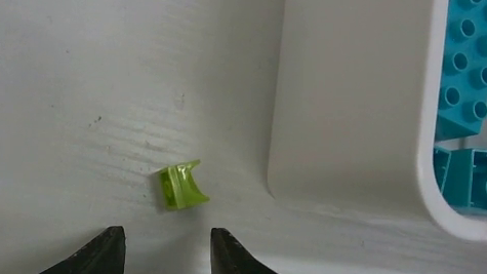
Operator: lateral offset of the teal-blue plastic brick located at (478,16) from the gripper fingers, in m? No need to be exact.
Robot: 0.13 metres right or so.
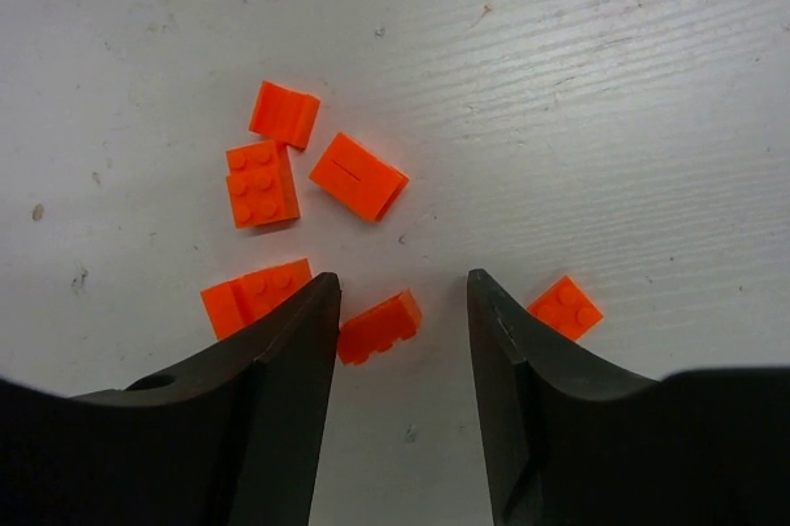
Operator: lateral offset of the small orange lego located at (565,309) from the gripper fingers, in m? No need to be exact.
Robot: 0.05 metres right or so.
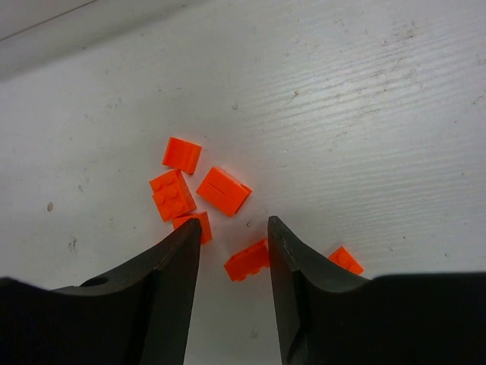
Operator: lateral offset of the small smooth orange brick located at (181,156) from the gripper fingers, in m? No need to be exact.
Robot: 0.03 metres left or so.
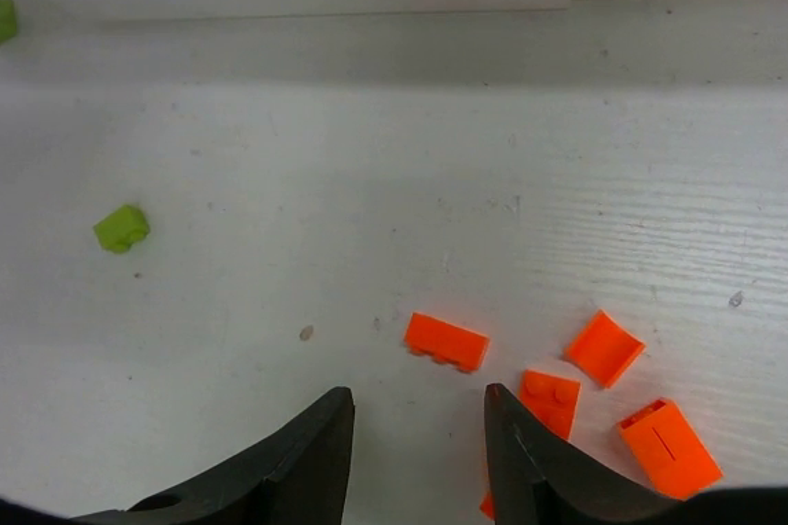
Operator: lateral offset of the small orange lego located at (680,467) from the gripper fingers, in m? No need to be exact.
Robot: 0.07 metres right or so.
